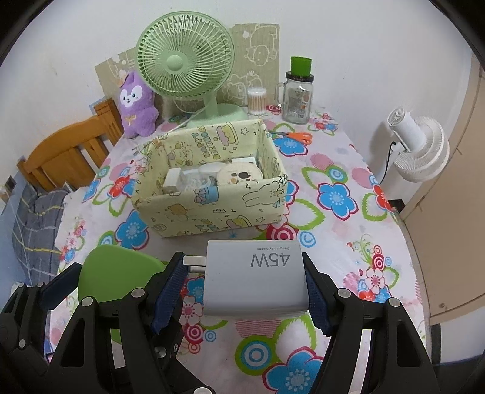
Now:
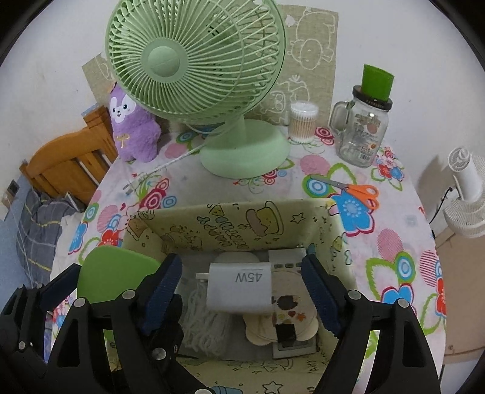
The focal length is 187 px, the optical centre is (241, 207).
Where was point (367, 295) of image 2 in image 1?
[304, 185]
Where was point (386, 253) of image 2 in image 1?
[318, 165]
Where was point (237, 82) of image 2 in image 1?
[211, 72]
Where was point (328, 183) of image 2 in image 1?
[274, 133]
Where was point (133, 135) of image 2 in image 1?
[138, 115]
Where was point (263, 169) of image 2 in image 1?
hidden
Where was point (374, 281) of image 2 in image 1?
[310, 179]
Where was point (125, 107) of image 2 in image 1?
[133, 95]
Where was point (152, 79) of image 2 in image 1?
[167, 72]
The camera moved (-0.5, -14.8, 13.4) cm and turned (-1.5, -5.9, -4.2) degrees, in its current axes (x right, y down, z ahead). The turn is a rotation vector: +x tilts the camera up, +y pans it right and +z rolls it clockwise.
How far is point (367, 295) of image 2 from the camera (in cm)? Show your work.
Match in image 1: (304, 185)
Lens distortion: too large to triangulate
Depth by eye ≈ 17.5 cm
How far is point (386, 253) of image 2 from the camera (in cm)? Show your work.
Match in image 1: (318, 165)
Lens distortion: too large to triangulate
Depth by eye ≈ 20.1 cm
